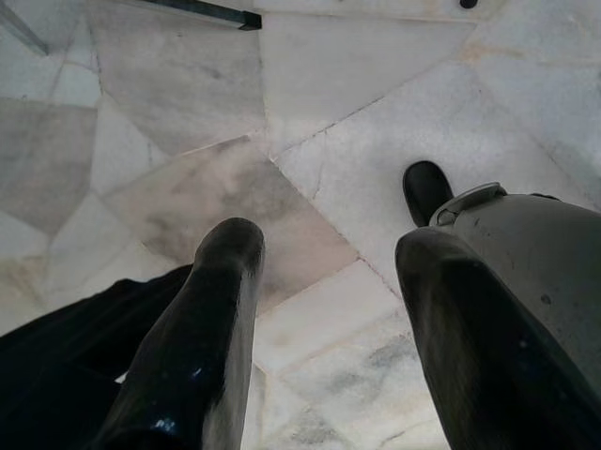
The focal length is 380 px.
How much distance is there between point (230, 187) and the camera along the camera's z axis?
2.174ft

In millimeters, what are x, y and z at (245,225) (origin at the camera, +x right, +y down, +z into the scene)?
(-16, 1, 102)

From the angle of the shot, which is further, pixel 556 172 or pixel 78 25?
pixel 78 25

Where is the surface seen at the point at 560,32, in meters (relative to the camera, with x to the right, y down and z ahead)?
(0.364, -0.269, 0.543)

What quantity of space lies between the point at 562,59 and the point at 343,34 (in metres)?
0.32

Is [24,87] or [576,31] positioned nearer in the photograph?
[576,31]

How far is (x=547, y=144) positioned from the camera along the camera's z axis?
575 mm

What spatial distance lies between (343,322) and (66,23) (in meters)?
0.71

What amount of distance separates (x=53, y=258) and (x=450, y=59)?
32.12 inches

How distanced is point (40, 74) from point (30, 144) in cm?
13.3

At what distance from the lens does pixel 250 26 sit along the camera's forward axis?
58.0cm

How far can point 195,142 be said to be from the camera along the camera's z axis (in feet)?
2.15

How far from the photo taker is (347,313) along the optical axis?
0.68m

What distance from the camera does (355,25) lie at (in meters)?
0.56

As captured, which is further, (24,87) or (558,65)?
(24,87)

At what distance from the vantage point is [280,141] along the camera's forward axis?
633mm

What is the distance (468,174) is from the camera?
601 millimetres

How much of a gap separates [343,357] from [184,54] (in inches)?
23.54

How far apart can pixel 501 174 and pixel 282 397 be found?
1.867 feet

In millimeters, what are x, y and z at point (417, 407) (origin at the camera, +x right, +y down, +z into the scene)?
(209, 353, 707)

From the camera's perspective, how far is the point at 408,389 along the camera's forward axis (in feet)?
2.29
